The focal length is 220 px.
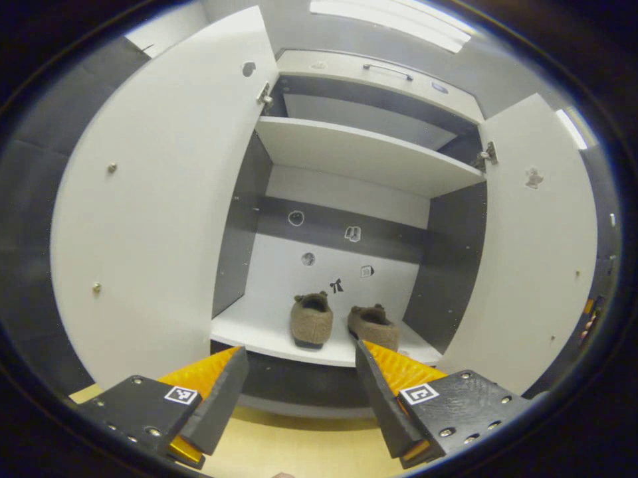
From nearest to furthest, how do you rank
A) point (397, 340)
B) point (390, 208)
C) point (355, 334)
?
point (397, 340), point (355, 334), point (390, 208)

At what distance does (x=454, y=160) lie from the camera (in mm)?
359

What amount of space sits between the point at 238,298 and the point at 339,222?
0.38 m

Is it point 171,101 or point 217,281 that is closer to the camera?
point 171,101

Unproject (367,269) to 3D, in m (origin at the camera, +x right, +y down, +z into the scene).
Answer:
(0.144, 0.101, 0.613)

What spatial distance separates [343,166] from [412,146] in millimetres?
218

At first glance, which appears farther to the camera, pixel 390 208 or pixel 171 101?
pixel 390 208

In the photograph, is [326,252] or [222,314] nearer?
[222,314]

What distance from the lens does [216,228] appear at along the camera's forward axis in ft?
0.98

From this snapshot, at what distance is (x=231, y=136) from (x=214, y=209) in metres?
0.13

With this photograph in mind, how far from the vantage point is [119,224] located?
0.364ft

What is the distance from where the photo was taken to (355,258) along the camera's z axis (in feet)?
2.01

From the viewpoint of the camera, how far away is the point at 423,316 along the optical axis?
20.11 inches

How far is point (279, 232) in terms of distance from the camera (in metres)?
0.60

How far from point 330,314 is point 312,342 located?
0.07 metres

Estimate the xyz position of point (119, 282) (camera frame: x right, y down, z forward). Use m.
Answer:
(-0.166, 0.042, 0.116)

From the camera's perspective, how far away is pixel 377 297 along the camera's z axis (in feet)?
2.01

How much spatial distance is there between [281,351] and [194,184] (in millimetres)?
343

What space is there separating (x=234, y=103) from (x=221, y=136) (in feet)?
0.21

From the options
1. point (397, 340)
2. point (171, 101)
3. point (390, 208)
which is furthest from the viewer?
point (390, 208)

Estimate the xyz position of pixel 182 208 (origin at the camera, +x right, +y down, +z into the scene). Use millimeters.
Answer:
(-152, -40, 200)

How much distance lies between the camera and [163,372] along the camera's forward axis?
0.17m

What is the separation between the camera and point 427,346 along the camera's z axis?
41.3 centimetres
